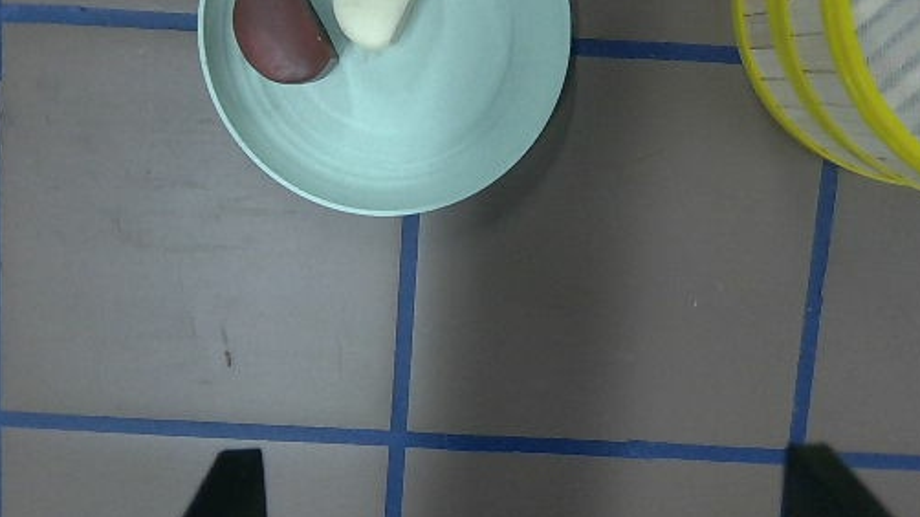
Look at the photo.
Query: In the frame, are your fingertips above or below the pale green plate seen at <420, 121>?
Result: below
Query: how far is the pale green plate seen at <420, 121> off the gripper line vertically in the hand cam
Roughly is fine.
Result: up 46 mm
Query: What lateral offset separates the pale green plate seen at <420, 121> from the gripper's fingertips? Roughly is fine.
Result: left 31 mm
